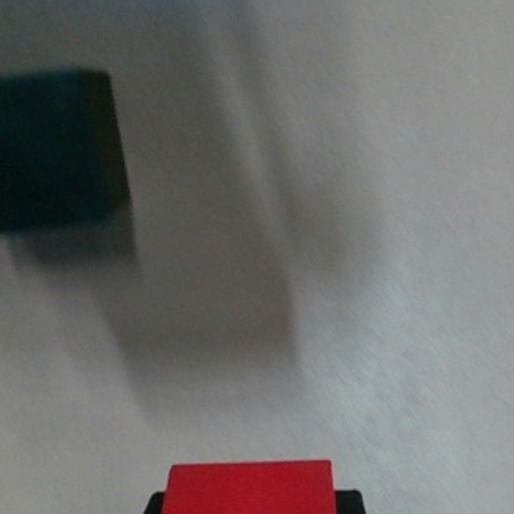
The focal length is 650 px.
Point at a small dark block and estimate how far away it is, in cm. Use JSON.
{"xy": [29, 152], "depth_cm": 14.2}
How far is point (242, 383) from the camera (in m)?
0.20
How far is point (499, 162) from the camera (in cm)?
18.6
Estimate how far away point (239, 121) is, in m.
0.18
